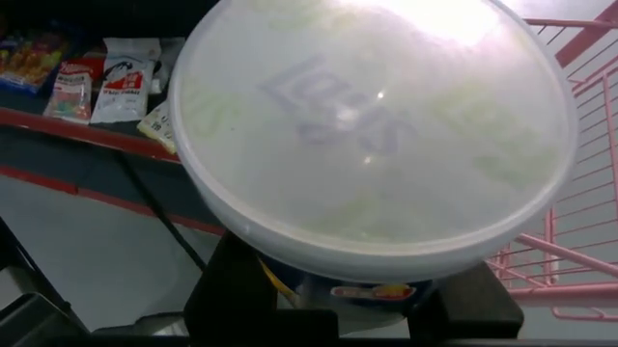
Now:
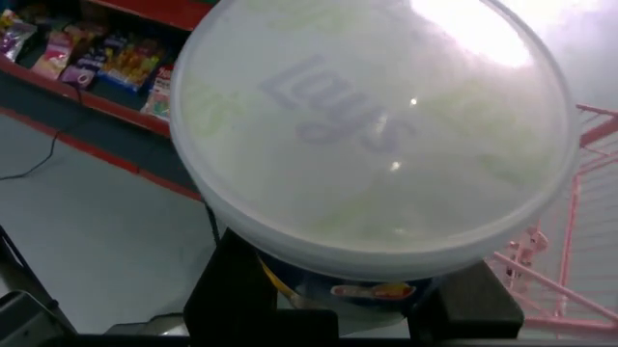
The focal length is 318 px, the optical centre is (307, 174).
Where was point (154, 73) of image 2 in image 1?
[57, 70]
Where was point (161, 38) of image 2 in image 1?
[64, 30]
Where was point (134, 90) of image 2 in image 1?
[33, 91]
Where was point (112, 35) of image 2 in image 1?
[10, 36]
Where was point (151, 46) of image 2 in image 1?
[51, 41]
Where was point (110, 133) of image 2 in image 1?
[41, 153]
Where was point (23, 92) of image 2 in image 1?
out of view
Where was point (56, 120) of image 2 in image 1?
out of view
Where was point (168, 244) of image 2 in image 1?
[118, 267]
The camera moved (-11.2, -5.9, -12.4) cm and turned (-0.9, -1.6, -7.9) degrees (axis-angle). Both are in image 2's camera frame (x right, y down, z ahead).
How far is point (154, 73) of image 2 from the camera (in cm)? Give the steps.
Same point in image 1: (57, 70)
Lens distortion: small
With the camera's turn undone = (57, 70) rotated by (0.9, 1.6, 7.9) degrees = (86, 34)
Shift in x = 86 - 154 = -68 px
Pixels from centre = 86 - 307 = -221 px
Depth = (focal length * move right - pixels from centre * move ahead) / shift = (318 * (-11.2) - (-221) * (-12.4)) / (-68) = (-3561.6 - 2740.4) / (-68) = -6302 / (-68) = 92.7 cm
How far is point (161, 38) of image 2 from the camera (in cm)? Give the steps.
Same point in image 1: (64, 30)
Lens distortion: small
With the camera's turn undone = (64, 30) rotated by (0.9, 1.6, 7.9) degrees = (98, -4)
Shift in x = 98 - 161 = -63 px
Pixels from centre = 98 - 307 = -209 px
Depth = (focal length * move right - pixels from centre * move ahead) / shift = (318 * (-11.2) - (-209) * (-12.4)) / (-63) = (-3561.6 - 2591.6) / (-63) = -6153.2 / (-63) = 97.7 cm
